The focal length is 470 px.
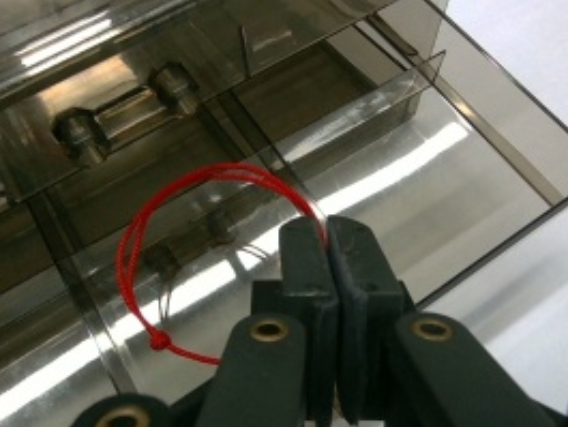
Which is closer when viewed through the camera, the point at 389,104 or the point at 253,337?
the point at 253,337

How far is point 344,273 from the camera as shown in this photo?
3.29 inches

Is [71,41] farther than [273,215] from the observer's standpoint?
No

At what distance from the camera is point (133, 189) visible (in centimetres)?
20.1

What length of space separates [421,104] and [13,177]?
0.177 m

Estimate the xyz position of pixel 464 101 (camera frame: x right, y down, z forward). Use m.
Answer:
(0.065, -0.040, 0.170)

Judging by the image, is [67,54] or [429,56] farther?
[429,56]

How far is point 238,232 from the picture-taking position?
18.8cm

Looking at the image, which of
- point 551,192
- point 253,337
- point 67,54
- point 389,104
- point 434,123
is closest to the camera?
point 253,337

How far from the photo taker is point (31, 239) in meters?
0.190

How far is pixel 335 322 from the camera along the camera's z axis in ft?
0.256

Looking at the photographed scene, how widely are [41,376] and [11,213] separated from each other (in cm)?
7.2

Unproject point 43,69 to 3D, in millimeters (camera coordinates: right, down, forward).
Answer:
(-50, -30, 96)

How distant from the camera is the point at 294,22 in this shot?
131mm

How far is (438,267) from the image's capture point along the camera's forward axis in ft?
0.598

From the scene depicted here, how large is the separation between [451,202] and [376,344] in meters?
0.133

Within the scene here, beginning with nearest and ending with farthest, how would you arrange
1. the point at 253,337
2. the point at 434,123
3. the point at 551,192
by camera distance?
1. the point at 253,337
2. the point at 551,192
3. the point at 434,123

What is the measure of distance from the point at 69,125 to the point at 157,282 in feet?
0.286

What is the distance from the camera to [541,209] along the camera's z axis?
193 millimetres

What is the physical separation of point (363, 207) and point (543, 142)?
0.237 feet

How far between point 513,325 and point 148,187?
15.5 cm

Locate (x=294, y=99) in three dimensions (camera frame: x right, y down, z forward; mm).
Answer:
(5, -54, 221)

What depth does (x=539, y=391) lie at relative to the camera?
158 millimetres
